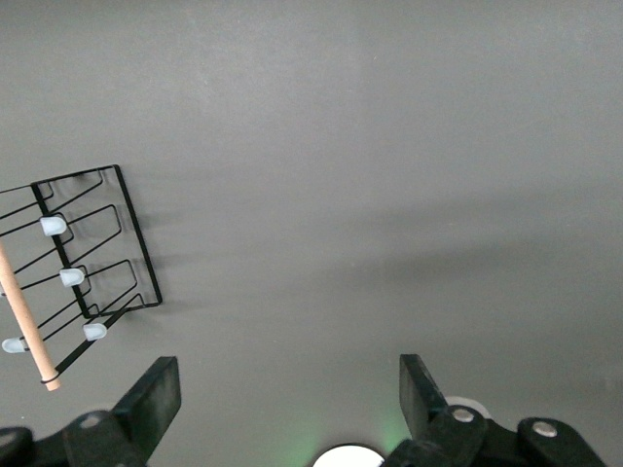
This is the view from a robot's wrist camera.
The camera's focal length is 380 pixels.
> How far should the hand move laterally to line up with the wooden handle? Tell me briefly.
32.3 centimetres to the left.
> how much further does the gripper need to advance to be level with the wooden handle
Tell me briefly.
About 25.1 centimetres, forward only.
